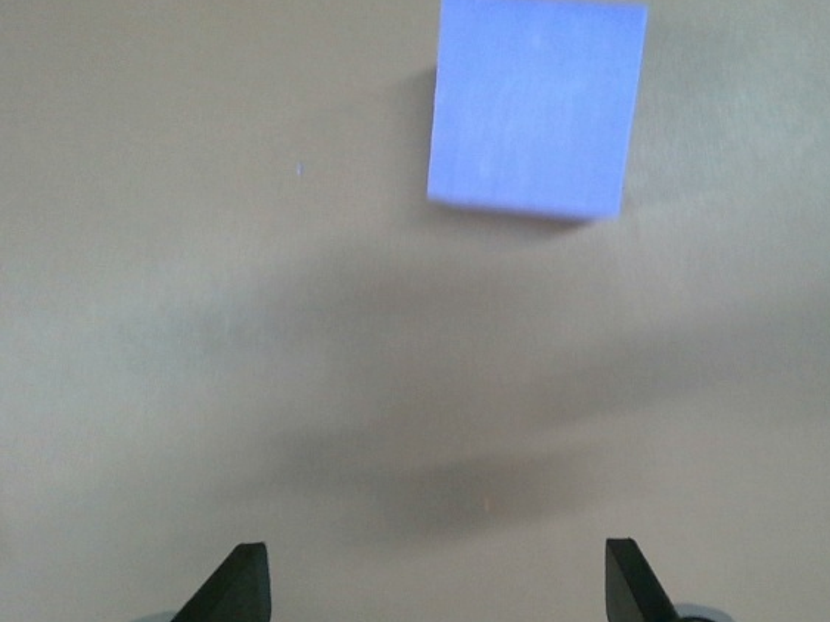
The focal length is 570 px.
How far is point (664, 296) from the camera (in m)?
0.236
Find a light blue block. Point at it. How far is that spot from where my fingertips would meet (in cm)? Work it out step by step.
Where the fingertips would meet: pixel (437, 550), depth ~ 16.4 cm
Light blue block: pixel (538, 71), depth ~ 17.6 cm
Forward = object depth - fingertip depth = 17.6 - 16.4 = 1.2 cm
Right of the fingertips ~ 3.0 cm
Down from the fingertips ~ -14.4 cm
Total distance = sqrt(forward**2 + right**2 + down**2) = sqrt(1.2**2 + 3.0**2 + (-14.4)**2) = 14.8 cm
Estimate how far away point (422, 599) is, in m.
0.274
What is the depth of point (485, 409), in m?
0.253
